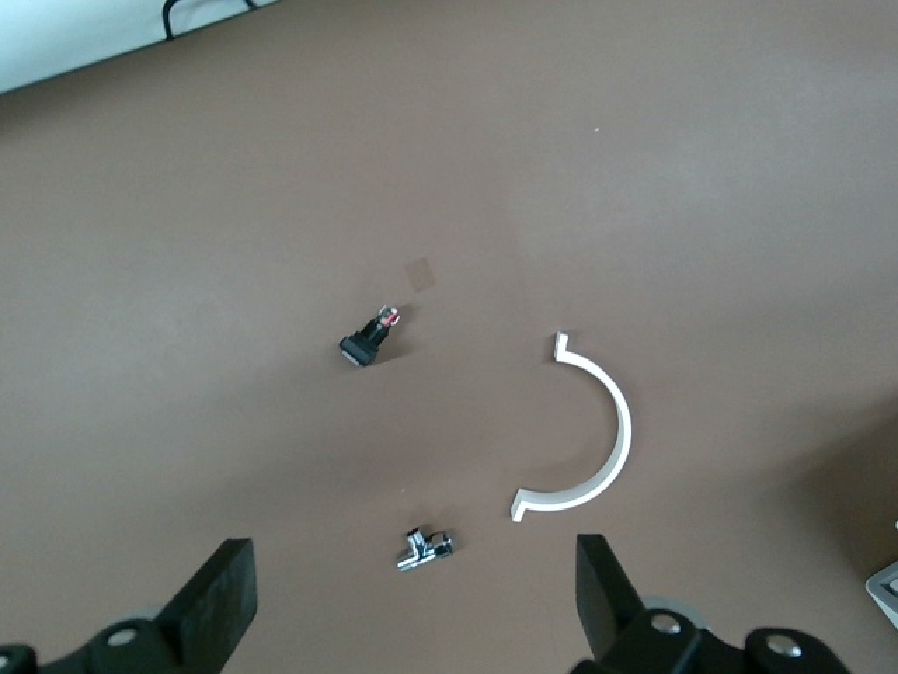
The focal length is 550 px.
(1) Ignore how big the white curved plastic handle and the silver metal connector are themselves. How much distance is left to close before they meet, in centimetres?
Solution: 7.1
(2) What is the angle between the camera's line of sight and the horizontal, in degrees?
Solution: 82
